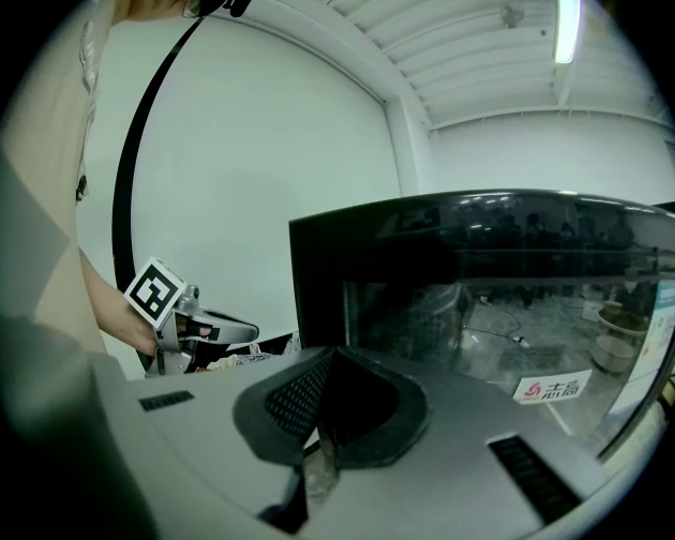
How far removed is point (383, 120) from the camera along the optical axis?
3.862ft

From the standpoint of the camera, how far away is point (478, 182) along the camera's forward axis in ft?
4.992

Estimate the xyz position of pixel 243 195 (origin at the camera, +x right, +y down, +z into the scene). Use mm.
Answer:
(-381, -302, 567)

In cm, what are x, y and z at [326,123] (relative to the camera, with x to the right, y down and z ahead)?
(-6.8, -89.4, 78.2)

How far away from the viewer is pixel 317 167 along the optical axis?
77.7cm

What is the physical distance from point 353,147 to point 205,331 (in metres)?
1.225

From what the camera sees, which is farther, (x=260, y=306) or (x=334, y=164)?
(x=334, y=164)

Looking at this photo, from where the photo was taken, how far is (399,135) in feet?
4.000

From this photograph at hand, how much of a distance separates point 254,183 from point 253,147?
0.176 meters

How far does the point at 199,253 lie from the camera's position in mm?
488

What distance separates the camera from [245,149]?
1.759 feet

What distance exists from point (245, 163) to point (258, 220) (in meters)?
0.255

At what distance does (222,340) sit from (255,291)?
48.5 centimetres

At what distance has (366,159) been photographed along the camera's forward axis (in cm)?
103.3

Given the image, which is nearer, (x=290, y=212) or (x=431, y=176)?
(x=290, y=212)

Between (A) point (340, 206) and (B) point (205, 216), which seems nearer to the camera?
(B) point (205, 216)

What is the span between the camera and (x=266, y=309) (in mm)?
674

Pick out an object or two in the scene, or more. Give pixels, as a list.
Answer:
- glass door (508, 306)
